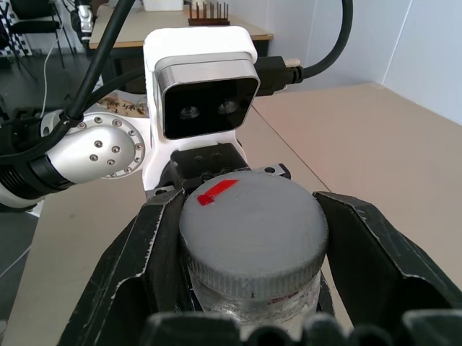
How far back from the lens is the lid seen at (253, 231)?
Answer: 8.2 cm
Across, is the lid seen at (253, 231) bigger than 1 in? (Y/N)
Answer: Y
